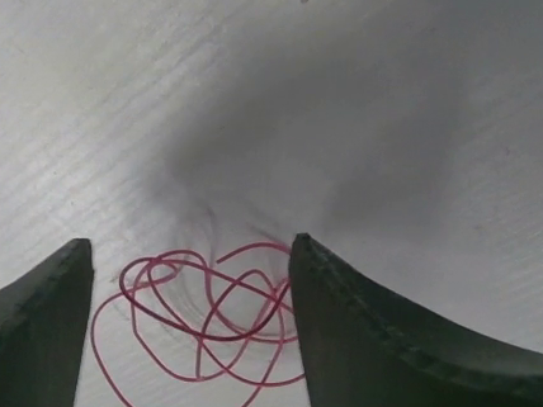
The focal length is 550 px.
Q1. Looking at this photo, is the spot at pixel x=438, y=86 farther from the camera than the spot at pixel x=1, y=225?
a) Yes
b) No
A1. b)

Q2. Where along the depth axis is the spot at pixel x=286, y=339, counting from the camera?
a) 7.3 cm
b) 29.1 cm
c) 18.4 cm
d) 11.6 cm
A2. c)

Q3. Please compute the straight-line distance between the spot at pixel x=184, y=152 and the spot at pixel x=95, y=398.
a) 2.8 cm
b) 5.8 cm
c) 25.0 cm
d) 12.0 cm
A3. d)

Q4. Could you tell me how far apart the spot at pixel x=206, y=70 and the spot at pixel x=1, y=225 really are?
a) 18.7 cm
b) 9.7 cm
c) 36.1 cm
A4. b)

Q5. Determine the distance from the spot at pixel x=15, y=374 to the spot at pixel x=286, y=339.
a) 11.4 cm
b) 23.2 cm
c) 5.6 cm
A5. a)

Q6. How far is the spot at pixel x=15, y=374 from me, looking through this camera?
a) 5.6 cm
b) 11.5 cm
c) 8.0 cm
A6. c)

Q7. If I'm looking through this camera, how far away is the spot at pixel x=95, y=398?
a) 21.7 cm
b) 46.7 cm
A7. a)

